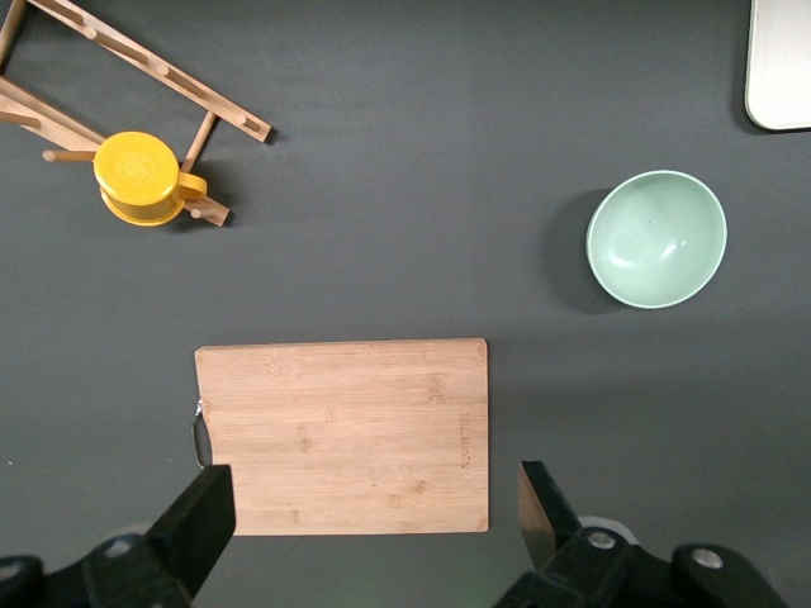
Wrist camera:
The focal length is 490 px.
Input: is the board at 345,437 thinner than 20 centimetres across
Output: Nope.
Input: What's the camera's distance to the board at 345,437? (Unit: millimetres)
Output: 571 millimetres.
